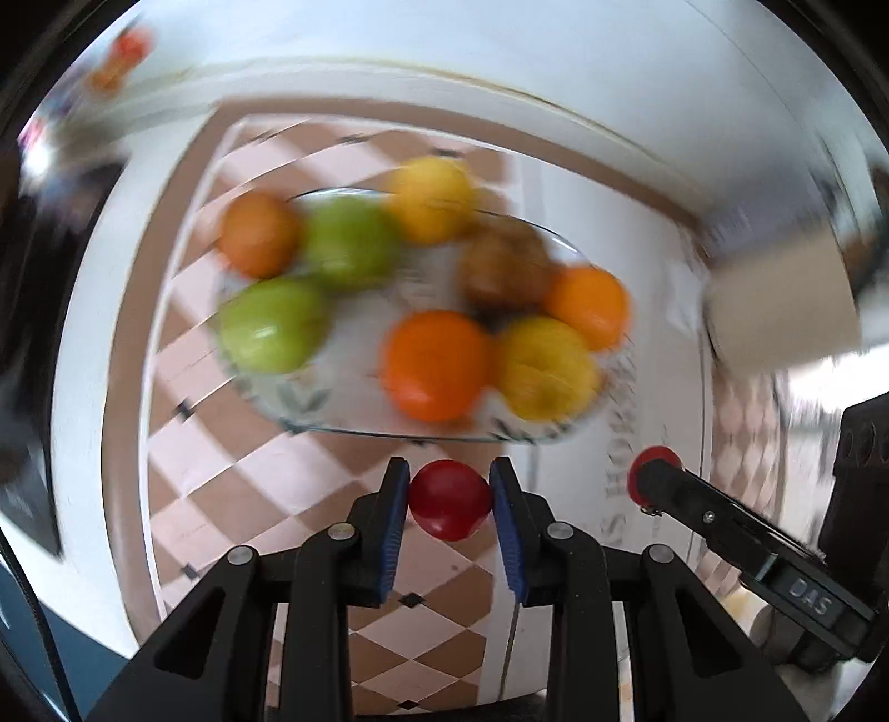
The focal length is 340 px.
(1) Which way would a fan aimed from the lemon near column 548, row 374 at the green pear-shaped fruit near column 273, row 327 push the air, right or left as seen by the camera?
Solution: left
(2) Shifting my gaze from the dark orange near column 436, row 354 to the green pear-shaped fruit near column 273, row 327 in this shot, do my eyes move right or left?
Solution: left
